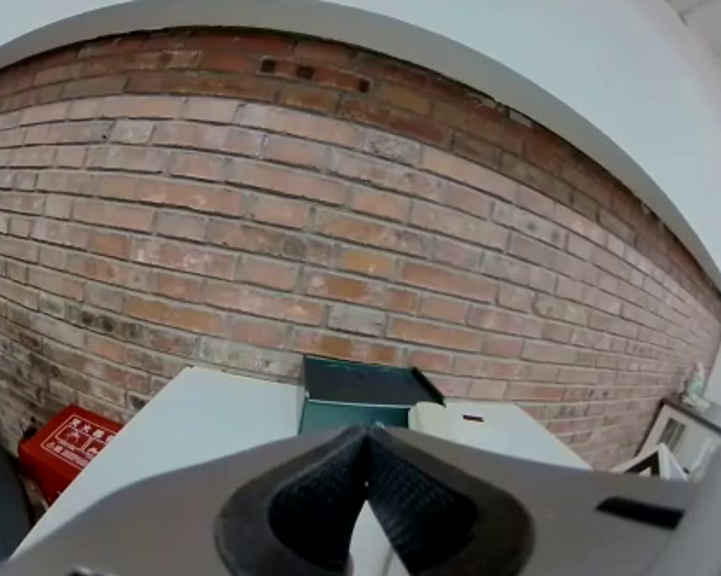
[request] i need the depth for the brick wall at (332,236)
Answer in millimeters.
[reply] 488mm
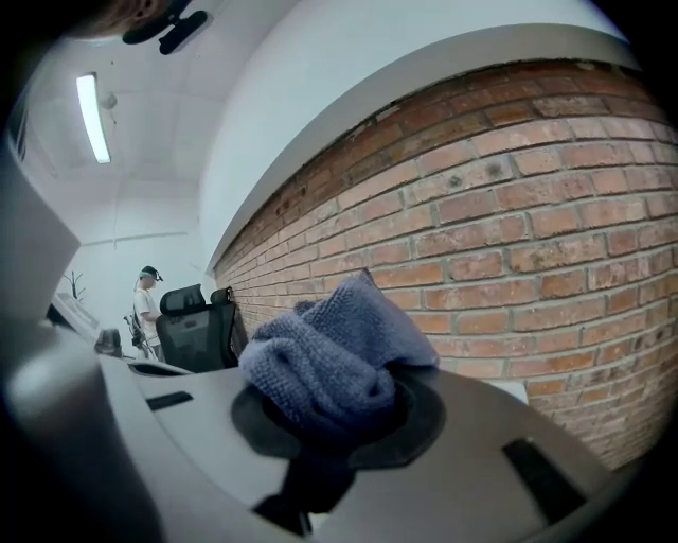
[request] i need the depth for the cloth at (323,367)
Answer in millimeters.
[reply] 60mm
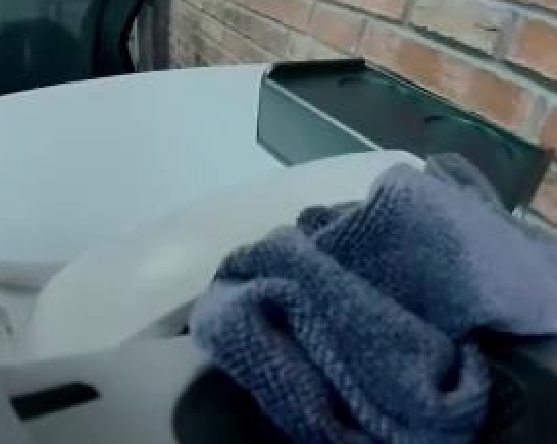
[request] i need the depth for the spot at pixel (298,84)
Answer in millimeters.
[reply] 265mm
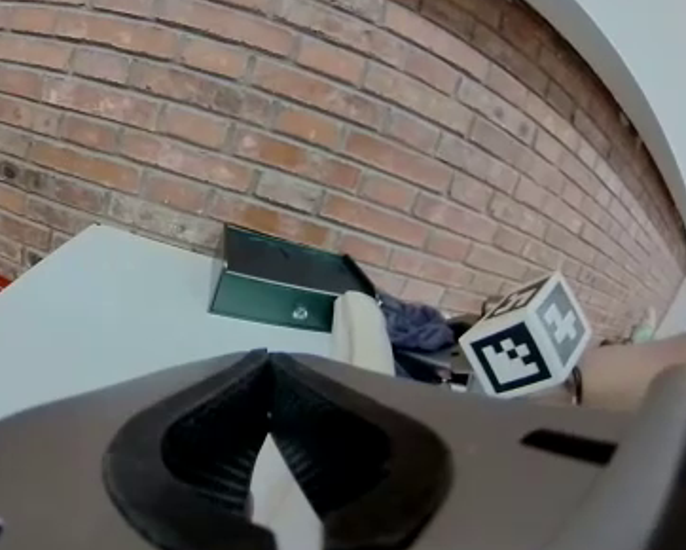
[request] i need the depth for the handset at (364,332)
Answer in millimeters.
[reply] 336mm
